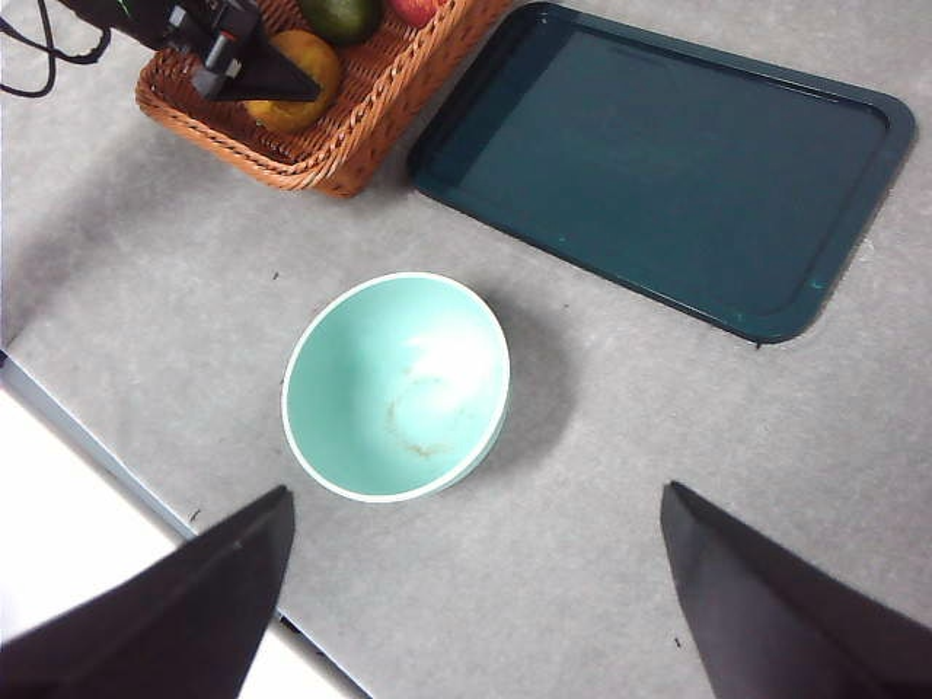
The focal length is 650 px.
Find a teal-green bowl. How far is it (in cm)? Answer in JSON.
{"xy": [399, 374], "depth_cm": 38.2}
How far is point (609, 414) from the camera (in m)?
0.348
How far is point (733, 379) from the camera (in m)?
0.338
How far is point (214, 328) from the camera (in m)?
0.437
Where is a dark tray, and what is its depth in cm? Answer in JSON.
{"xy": [714, 181], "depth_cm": 37.9}
